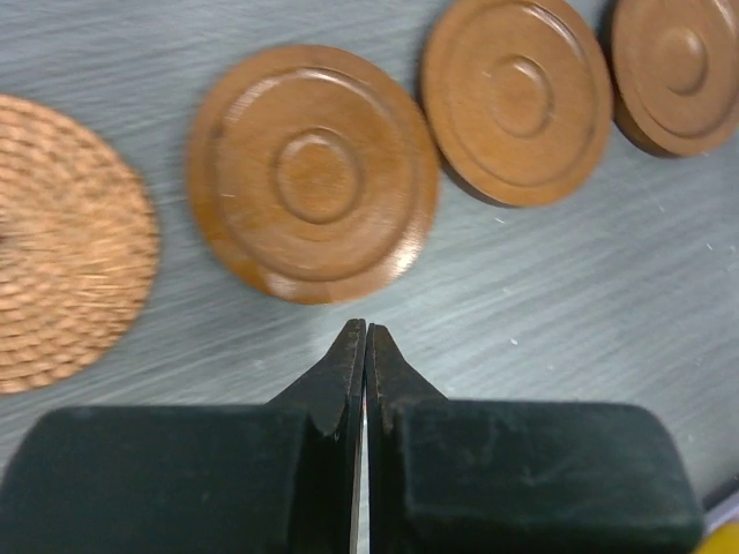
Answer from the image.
Is the ringed wooden coaster at pixel (314,164)'s width under 0.048 metres?
A: Yes
B: No
-> B
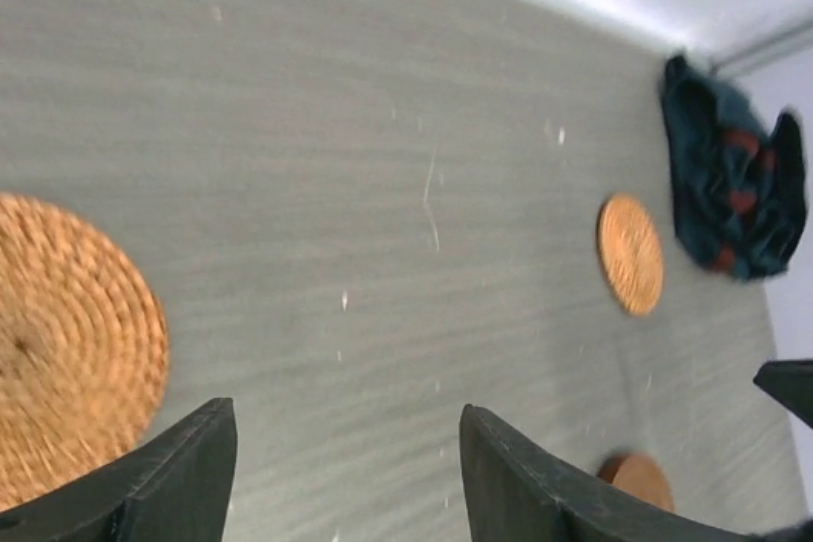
Is the dark blue cloth at pixel (738,177)'s width under 0.3 metres?
A: Yes
B: No
-> A
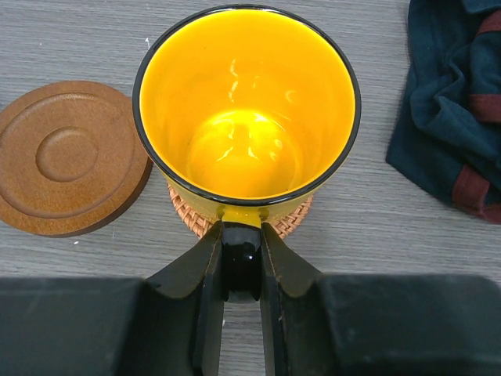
Is the bright orange-yellow cup at pixel (246,97)'s width under 0.2 metres?
A: No
B: Yes
-> B
